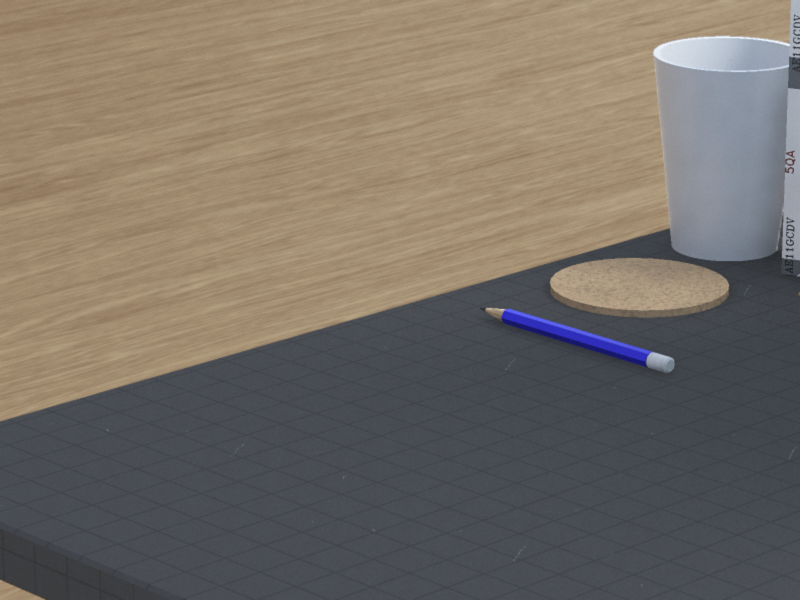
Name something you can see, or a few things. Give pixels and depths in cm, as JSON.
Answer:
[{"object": "coaster", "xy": [639, 287], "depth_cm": 189.7}]

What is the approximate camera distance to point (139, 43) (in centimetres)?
641.5

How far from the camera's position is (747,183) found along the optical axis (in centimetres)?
194.1

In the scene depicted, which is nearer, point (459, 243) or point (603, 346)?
point (603, 346)

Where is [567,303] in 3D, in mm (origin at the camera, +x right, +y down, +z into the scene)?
(91, 2, 1879)

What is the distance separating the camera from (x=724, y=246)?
195.6cm

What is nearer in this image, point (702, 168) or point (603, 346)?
point (603, 346)

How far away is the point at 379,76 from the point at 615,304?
4.323m

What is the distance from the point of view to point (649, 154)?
565.6 centimetres

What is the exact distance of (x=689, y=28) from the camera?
257.44 inches

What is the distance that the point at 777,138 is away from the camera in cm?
193.9

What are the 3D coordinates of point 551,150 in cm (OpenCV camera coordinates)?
(24.8, -24.4, 568.0)

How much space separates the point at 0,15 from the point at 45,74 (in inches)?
19.60

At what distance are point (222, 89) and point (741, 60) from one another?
4.120 meters

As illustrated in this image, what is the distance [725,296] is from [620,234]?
3326mm

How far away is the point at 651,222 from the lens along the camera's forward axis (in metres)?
5.272

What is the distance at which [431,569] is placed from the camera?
1.511 metres

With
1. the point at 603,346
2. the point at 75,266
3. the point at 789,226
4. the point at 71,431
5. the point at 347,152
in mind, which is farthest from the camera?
the point at 347,152
